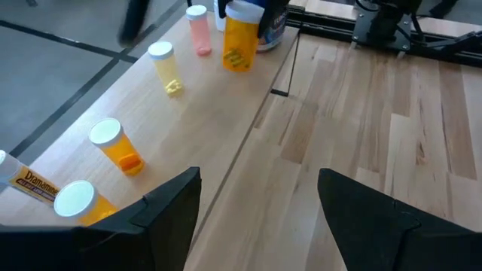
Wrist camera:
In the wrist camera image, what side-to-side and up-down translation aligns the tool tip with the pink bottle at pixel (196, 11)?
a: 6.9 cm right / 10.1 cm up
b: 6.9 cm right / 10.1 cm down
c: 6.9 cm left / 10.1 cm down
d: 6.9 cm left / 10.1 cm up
d
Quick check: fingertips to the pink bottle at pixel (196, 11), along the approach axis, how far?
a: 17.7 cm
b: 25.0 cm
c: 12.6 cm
b
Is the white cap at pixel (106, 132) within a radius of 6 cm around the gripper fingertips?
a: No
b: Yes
a
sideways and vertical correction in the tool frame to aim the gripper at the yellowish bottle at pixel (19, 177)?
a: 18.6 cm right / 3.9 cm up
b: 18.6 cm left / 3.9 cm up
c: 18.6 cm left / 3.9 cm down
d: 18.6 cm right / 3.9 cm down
c
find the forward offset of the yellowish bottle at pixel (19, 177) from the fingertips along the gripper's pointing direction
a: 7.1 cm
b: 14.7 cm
a
